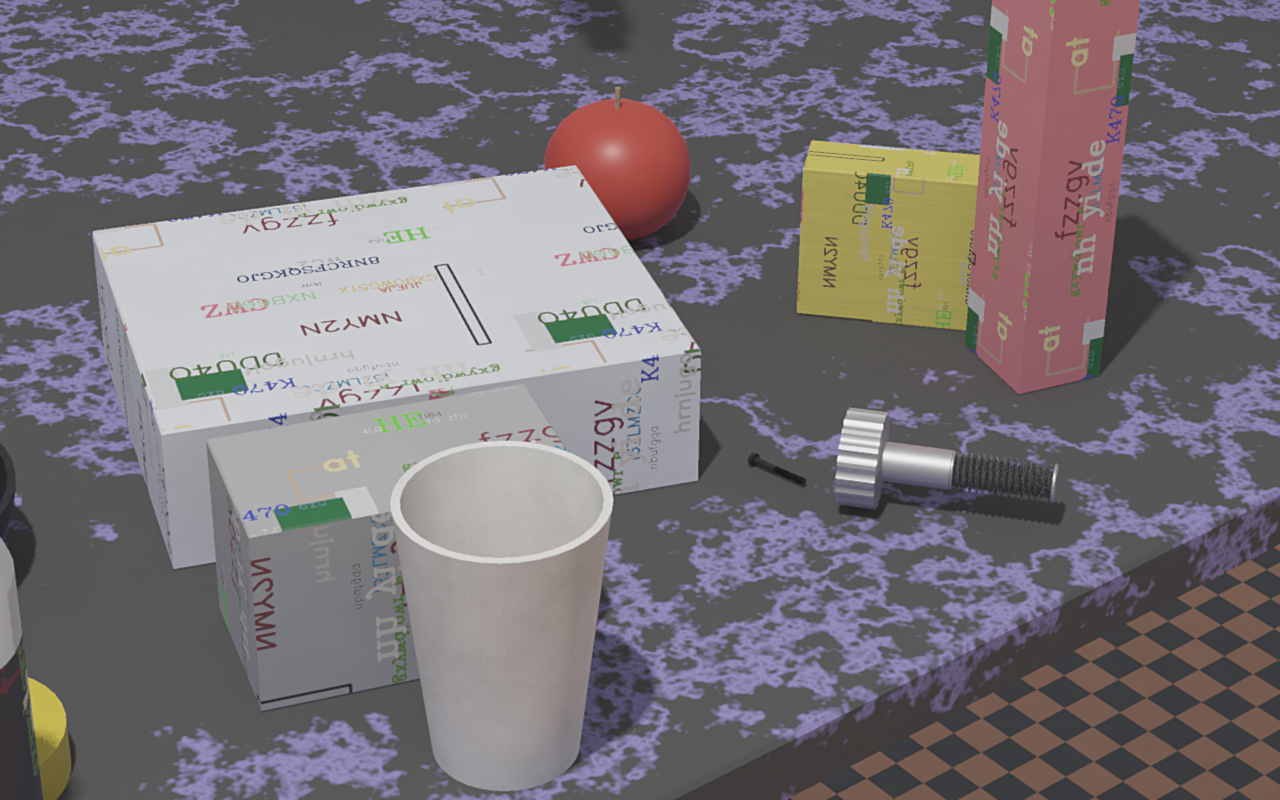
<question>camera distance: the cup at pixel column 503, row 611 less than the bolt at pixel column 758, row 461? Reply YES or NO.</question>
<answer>YES</answer>
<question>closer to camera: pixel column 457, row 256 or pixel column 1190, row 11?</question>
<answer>pixel column 457, row 256</answer>
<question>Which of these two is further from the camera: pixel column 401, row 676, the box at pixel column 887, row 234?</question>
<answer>the box at pixel column 887, row 234</answer>
